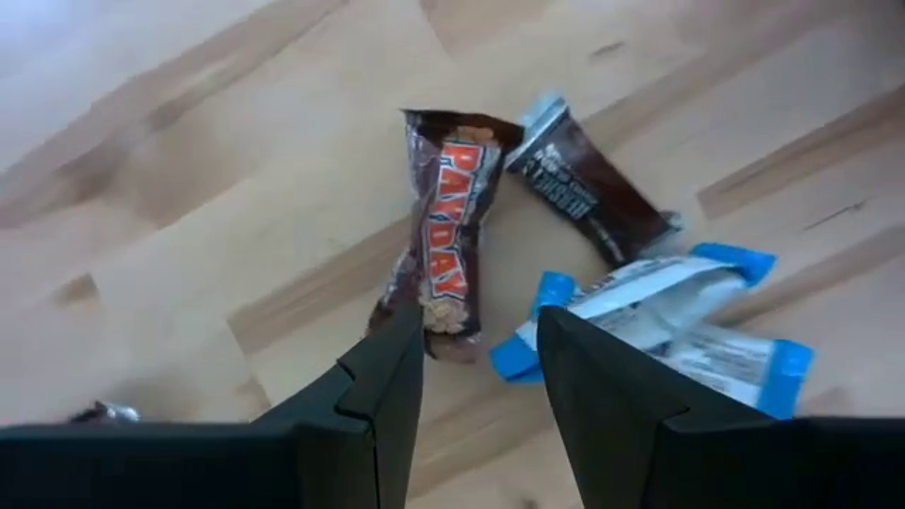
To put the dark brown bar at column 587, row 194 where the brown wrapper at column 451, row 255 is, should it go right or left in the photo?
left
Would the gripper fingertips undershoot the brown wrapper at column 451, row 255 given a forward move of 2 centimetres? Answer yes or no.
yes
